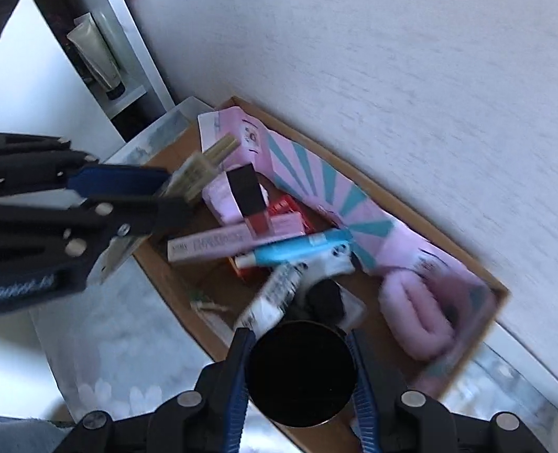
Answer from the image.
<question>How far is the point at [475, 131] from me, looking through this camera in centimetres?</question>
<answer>14.8</answer>
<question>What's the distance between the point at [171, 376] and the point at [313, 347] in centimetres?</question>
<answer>25.0</answer>
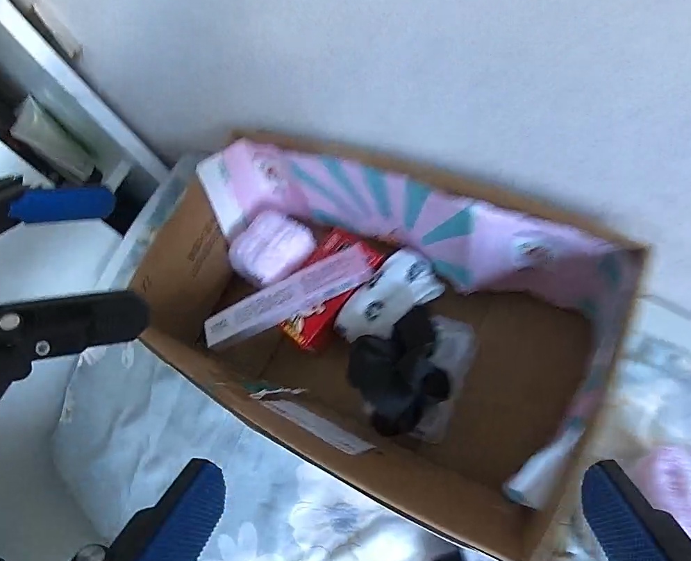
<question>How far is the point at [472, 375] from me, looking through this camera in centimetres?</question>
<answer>27.0</answer>
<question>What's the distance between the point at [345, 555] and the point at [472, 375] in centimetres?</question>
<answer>16.1</answer>
